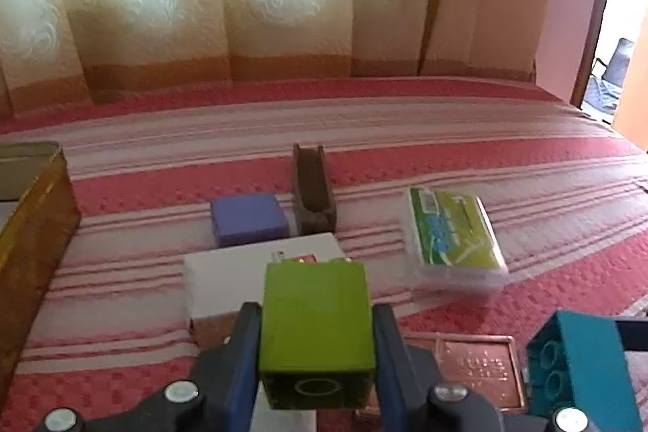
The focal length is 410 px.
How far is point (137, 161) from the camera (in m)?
0.305
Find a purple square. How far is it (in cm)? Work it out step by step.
Pixel: (239, 217)
Opposite edges: (212, 223), (283, 214)
Size in the image = √((283 − 212)² + (223 − 214)²) = 72 px
Real size ≈ 4.0 cm
Depth = focal length × real size / size in the image = 410 × 4.0 / 72 = 22.8 cm
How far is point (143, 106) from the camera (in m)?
0.395
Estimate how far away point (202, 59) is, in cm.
41.3
